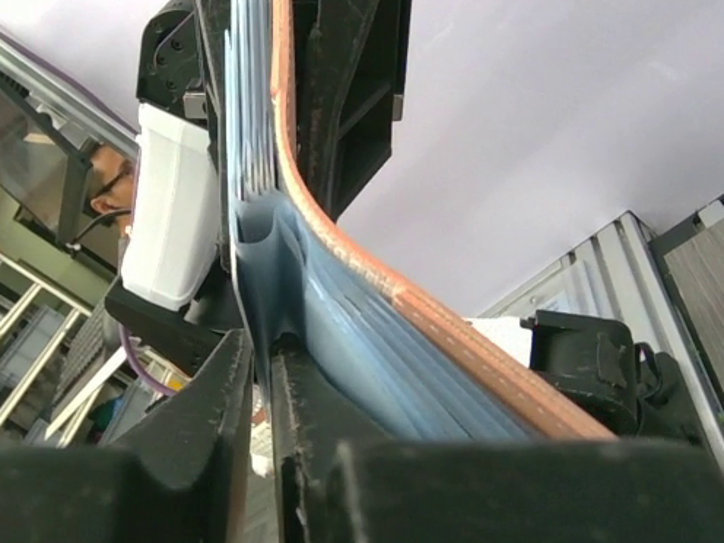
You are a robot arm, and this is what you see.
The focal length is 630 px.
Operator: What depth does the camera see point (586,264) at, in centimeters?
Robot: 72.2 cm.
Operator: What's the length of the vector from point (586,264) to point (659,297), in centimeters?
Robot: 12.0 cm.
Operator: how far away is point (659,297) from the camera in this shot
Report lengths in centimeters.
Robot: 60.9 cm.
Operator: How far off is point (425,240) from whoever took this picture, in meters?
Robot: 0.774 m.
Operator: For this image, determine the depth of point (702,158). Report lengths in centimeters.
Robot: 67.5 cm.
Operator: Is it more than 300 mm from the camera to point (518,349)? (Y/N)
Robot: Y.
